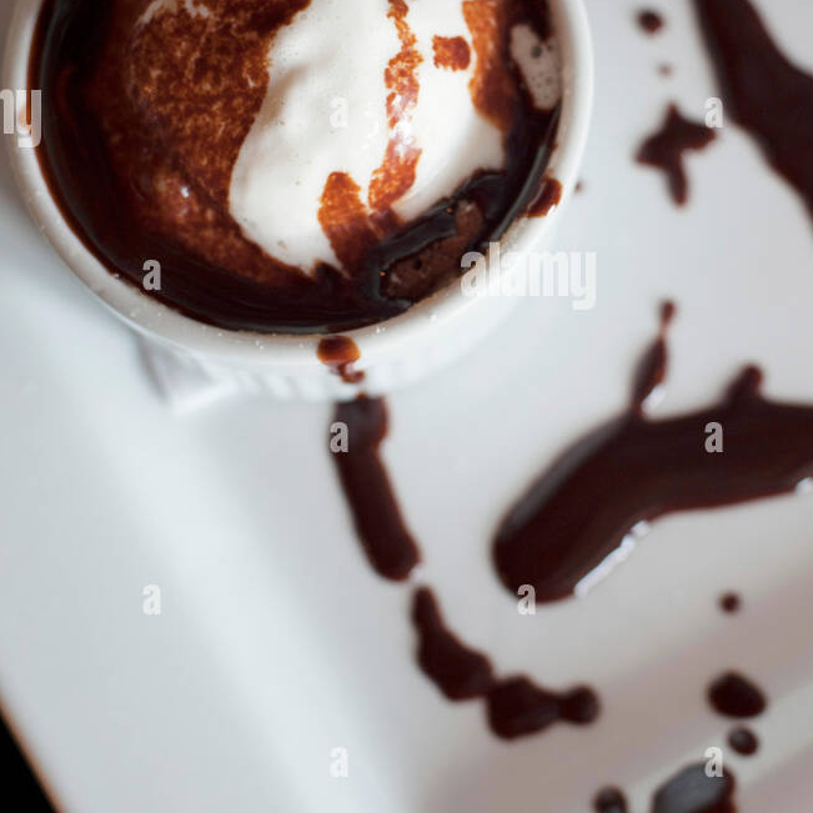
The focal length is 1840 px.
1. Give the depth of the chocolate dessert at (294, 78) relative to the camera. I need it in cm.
25.5 centimetres
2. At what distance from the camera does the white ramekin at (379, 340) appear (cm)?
26.2 centimetres
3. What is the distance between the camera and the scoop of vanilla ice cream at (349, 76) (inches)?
10.0 inches
